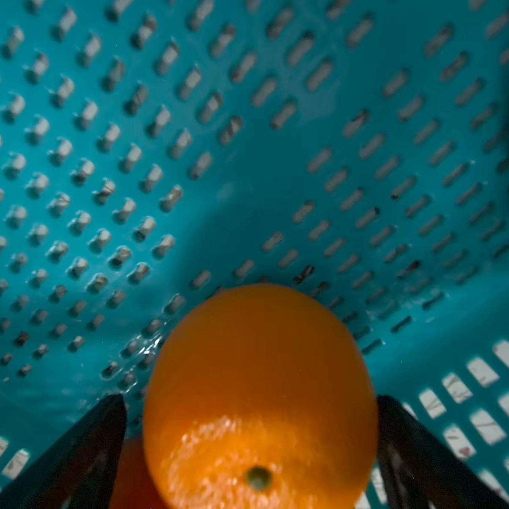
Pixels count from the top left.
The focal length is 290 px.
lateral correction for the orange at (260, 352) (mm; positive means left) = -2
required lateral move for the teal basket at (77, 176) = left
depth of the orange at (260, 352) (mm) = 77
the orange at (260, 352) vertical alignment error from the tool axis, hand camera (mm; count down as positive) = -30
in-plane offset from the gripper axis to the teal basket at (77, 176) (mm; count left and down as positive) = (61, -65)
